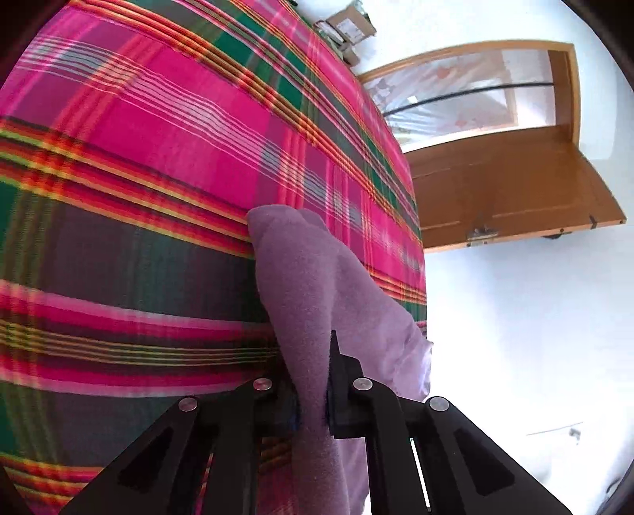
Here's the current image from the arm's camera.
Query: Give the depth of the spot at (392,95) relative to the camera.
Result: Roughly 130.2 cm
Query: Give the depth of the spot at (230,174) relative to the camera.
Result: Roughly 13.1 cm
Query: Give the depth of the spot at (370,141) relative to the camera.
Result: Roughly 36.2 cm
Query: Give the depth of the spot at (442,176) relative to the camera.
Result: Roughly 137.2 cm
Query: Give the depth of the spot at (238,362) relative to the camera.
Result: Roughly 12.4 cm
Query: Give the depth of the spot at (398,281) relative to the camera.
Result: Roughly 36.7 cm
